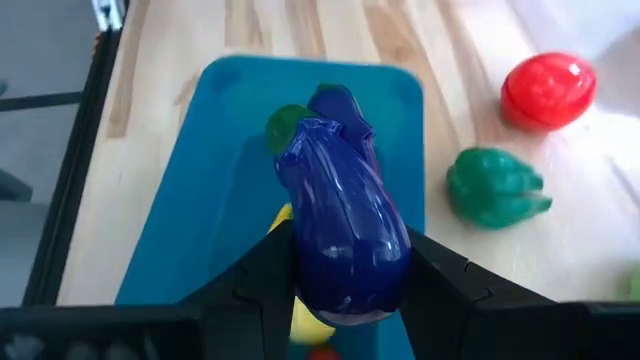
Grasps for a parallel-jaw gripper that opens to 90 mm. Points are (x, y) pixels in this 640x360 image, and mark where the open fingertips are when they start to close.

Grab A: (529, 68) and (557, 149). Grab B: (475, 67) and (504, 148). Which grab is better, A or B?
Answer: A

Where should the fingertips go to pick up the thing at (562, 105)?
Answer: [[489, 77], [586, 134]]

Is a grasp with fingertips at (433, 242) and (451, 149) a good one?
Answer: No

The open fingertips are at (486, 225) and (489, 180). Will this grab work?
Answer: No

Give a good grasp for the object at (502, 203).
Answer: [[447, 152], [530, 240]]

